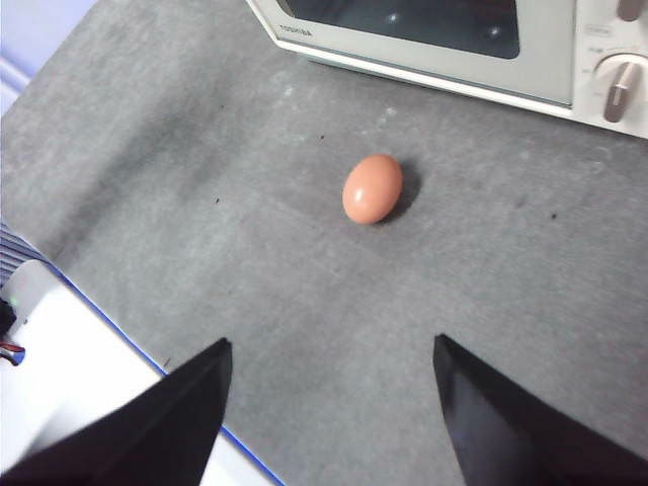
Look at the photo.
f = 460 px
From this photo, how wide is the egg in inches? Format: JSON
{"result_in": 1.7}
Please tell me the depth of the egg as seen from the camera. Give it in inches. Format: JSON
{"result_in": 13.5}
